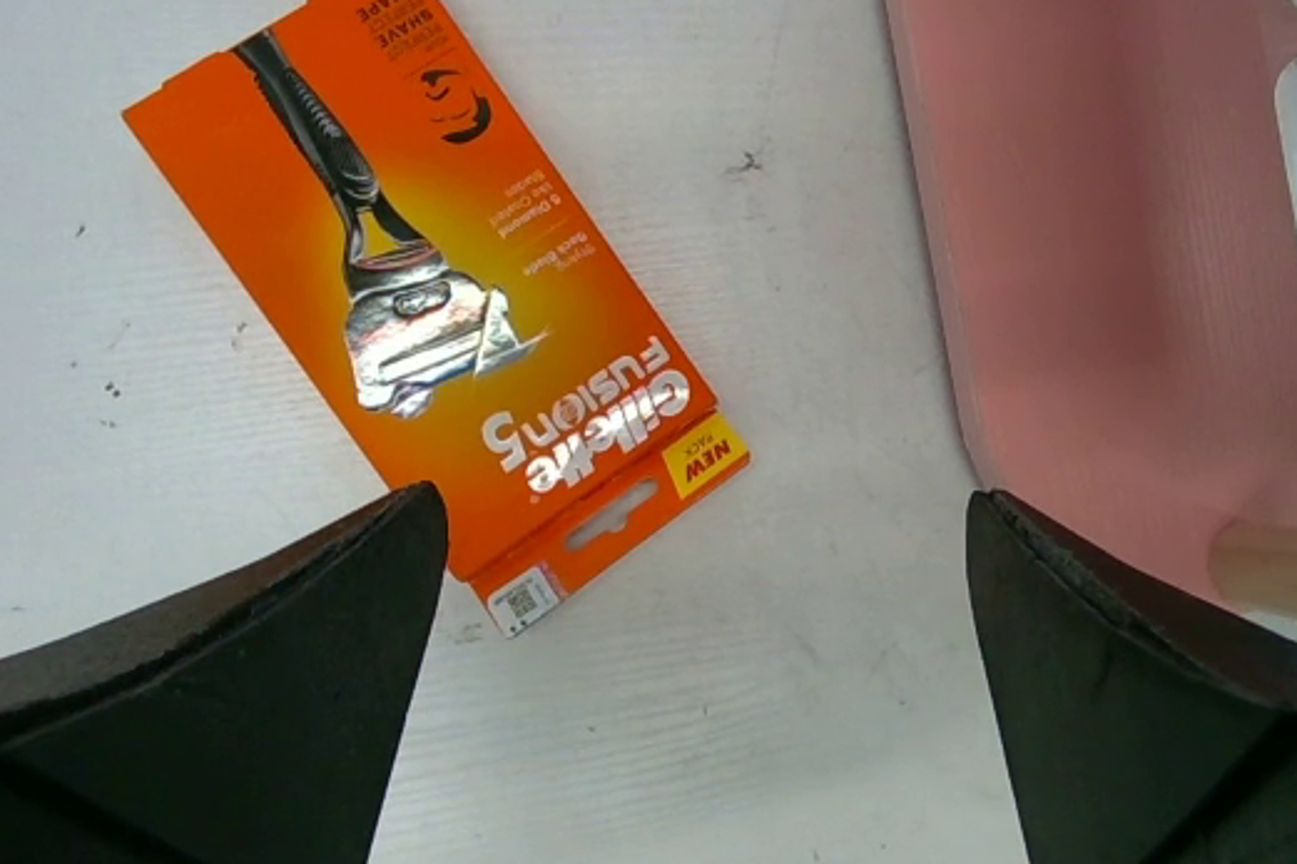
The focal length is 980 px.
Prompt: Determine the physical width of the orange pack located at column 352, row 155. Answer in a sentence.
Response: From the image, the width of the orange pack located at column 352, row 155 is estimated at 97 millimeters.

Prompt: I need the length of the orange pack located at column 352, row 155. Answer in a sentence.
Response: A ruler laid along the orange pack located at column 352, row 155 would read about 195 millimeters.

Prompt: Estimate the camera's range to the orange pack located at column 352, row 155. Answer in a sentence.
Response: Seen from the camera, the orange pack located at column 352, row 155 lies at a depth of 301 millimeters.

